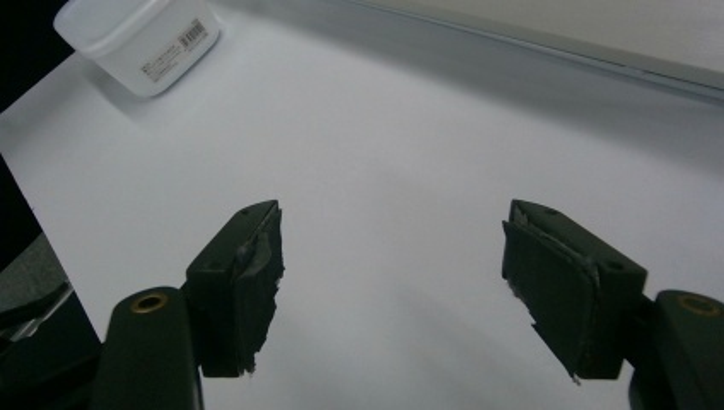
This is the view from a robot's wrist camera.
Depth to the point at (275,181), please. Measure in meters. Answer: 0.251 m
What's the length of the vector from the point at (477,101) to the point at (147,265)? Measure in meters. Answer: 0.243 m
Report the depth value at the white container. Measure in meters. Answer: 0.300 m
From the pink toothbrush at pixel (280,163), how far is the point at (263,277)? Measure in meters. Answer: not in view
